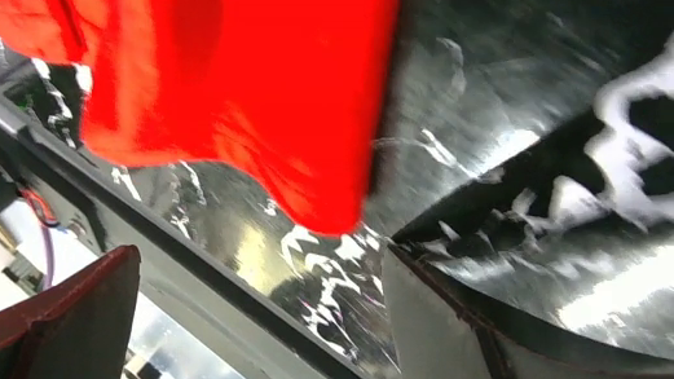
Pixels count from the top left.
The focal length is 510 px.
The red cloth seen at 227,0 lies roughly 7.3 centimeters from the fingertips.
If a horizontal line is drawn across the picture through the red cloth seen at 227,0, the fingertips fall below it.
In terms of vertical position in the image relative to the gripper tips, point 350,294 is further down.
